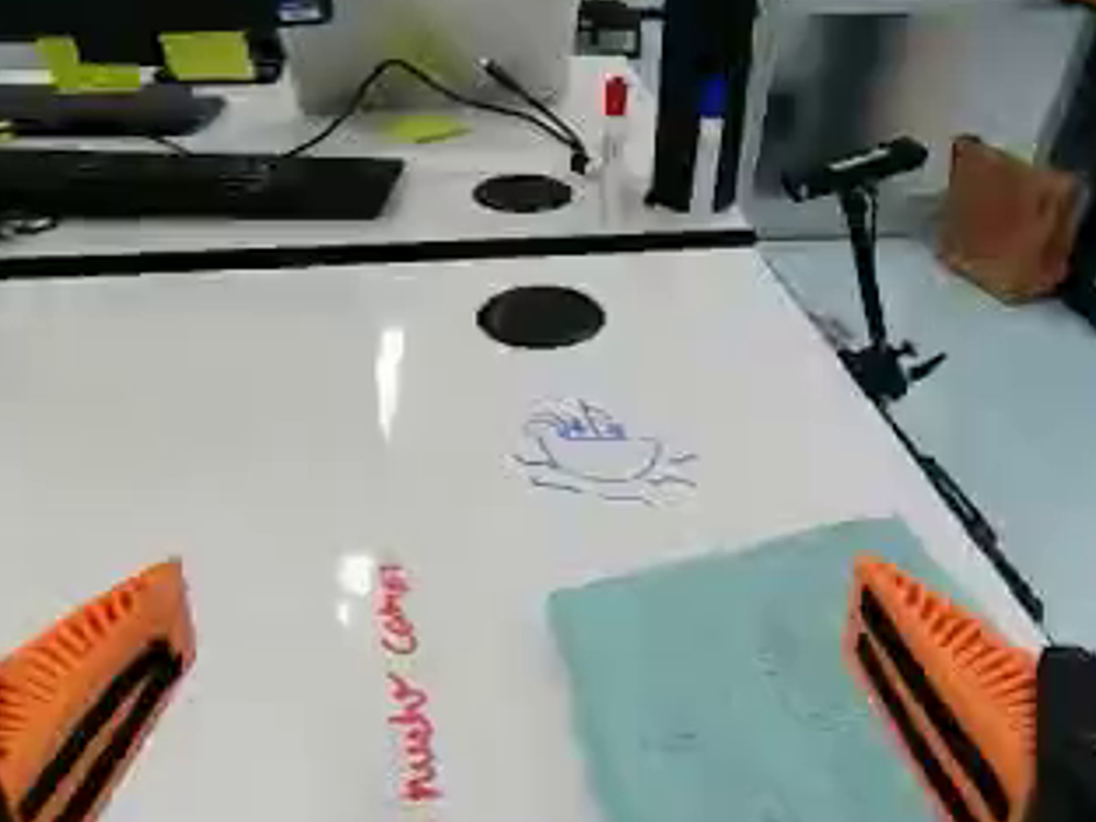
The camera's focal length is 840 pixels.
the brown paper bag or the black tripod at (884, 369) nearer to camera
The black tripod
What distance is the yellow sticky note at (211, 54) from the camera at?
Around 77.1 centimeters
